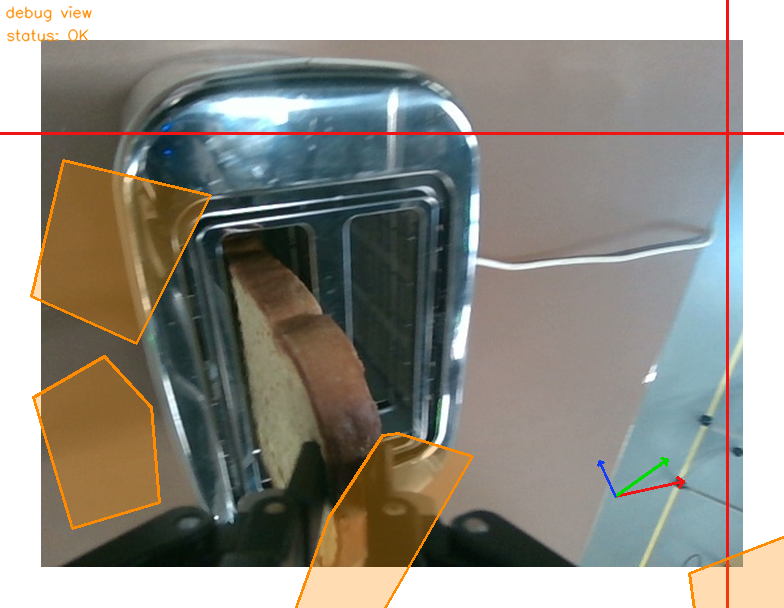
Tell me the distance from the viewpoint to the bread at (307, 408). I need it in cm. 15.2 cm
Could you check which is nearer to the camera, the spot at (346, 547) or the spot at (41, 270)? the spot at (346, 547)
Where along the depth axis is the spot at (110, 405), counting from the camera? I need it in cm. 38.2 cm
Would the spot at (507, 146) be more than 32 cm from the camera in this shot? yes
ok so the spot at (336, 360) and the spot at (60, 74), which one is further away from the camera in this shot the spot at (60, 74)
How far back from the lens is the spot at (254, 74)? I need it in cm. 17.3 cm
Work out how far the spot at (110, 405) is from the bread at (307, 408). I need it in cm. 30.8 cm
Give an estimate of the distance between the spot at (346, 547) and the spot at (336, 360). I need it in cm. 6.4 cm
